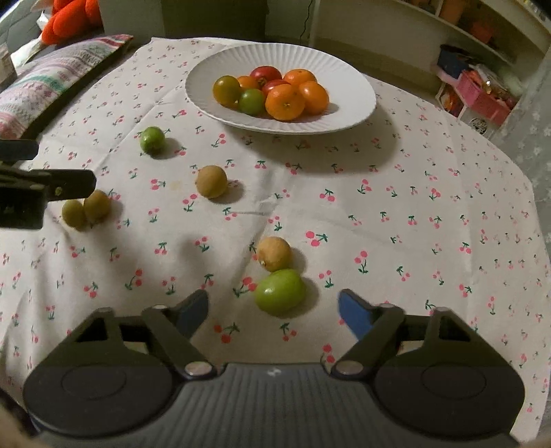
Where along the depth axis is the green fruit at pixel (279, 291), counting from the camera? Approx. 160 mm
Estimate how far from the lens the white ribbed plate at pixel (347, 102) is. Approx. 248 mm
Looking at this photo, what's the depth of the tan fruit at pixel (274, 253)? Approx. 175 mm
